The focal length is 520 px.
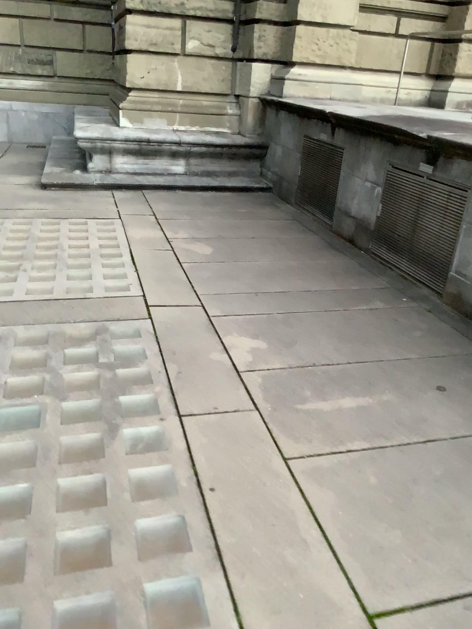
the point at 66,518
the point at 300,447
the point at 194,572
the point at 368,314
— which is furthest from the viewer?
the point at 368,314

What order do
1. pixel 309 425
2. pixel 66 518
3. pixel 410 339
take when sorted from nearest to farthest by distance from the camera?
pixel 66 518, pixel 309 425, pixel 410 339

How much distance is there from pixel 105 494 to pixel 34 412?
65cm

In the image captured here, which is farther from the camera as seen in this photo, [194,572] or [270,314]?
[270,314]

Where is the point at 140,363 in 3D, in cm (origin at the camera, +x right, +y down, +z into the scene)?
(-53, 31, 291)

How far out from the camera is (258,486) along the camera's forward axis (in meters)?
2.09

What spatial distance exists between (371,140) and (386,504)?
380 centimetres

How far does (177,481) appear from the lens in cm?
209

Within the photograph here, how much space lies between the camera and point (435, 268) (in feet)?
13.8

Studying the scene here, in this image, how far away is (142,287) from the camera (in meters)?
3.93

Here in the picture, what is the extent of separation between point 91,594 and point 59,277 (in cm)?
278

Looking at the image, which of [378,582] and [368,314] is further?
[368,314]

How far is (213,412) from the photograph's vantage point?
2535 mm

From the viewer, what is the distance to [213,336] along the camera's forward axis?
3277 mm

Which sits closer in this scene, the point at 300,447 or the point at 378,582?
the point at 378,582

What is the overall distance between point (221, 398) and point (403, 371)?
113 cm

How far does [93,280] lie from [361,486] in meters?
2.63

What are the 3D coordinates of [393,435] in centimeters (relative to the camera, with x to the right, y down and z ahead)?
(75, 60, 247)

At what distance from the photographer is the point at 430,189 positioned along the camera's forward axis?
4.24 m

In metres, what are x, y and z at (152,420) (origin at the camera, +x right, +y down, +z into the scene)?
(-0.39, 0.53, 2.44)

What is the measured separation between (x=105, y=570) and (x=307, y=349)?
1.85m

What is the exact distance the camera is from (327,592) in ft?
5.48

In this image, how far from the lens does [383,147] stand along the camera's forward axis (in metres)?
4.78
